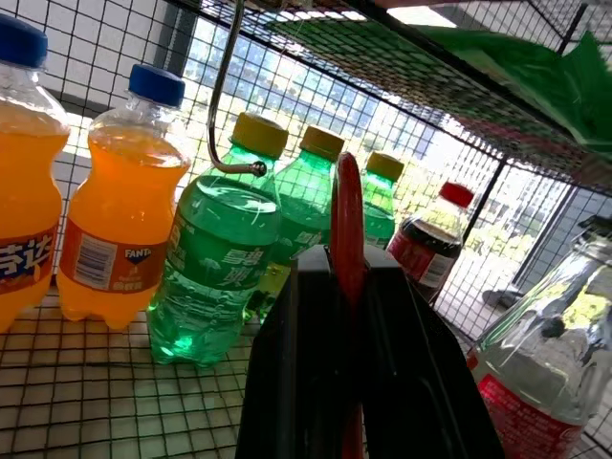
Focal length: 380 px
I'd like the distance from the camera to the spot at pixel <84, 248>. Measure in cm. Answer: Roughly 21.6 cm from the viewpoint.
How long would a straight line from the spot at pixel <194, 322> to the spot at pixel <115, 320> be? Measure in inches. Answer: approx 2.4 in
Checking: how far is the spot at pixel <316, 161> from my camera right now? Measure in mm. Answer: It's 277 mm away.
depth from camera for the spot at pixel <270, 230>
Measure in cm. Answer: 22.4 cm from the camera.
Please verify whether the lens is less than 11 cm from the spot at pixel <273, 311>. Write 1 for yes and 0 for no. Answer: 1
